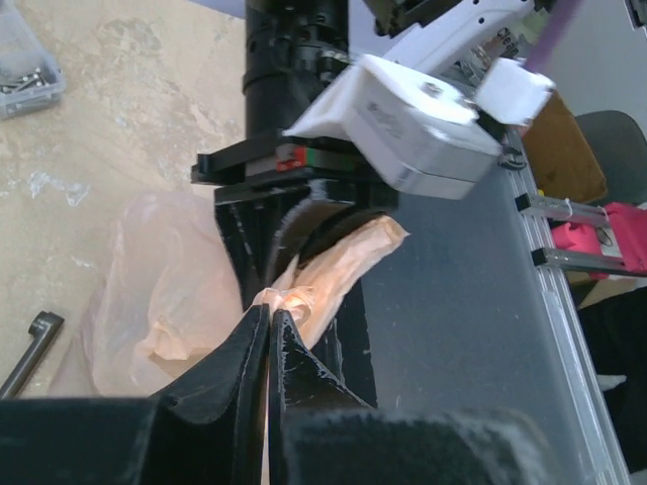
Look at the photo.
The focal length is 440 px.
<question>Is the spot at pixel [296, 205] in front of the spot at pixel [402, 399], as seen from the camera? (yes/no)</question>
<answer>yes</answer>
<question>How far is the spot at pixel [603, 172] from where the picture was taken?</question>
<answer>128.8cm from the camera.</answer>
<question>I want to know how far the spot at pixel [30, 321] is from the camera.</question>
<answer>I'd estimate 39.0cm.</answer>
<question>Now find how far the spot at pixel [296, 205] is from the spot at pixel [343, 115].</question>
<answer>Just about 5.1cm.</answer>
